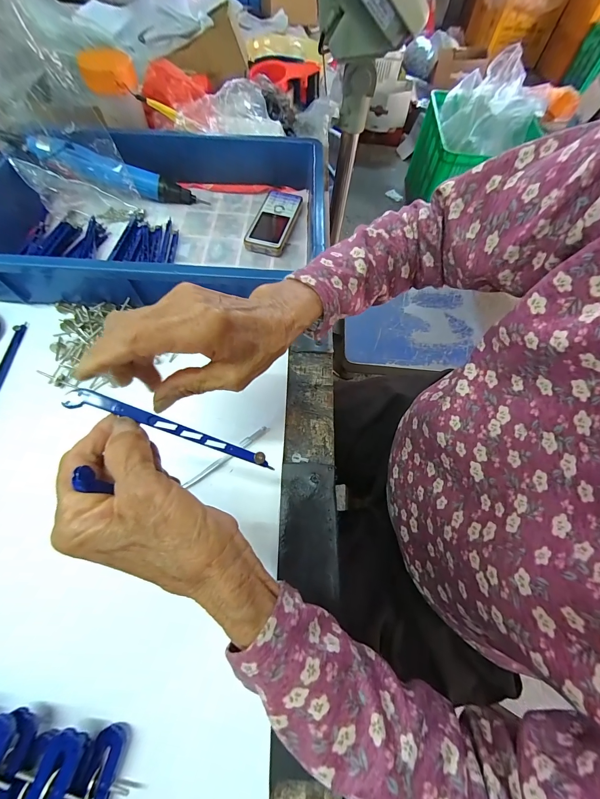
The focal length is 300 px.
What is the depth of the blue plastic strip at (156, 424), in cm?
18.4
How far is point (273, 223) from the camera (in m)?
0.443
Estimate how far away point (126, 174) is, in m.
0.427
